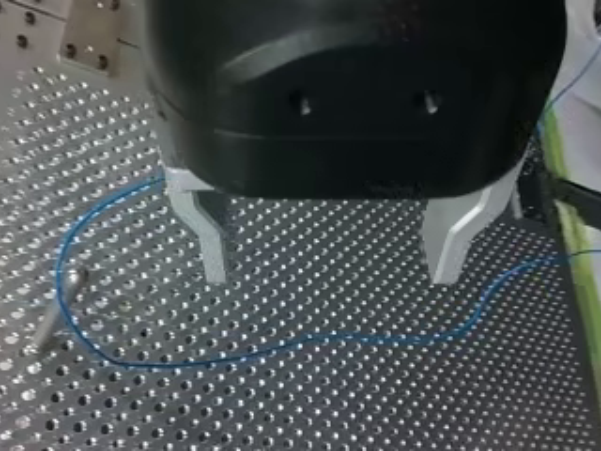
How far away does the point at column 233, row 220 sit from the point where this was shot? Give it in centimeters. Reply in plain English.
About 57.3 centimeters from the camera.

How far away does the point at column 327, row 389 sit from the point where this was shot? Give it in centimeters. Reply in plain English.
About 55.0 centimeters from the camera.

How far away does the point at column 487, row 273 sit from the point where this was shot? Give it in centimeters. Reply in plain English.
About 73.8 centimeters from the camera.

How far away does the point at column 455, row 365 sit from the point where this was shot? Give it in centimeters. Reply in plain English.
About 64.6 centimeters from the camera.

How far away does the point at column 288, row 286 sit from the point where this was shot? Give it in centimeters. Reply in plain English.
About 57.5 centimeters from the camera.

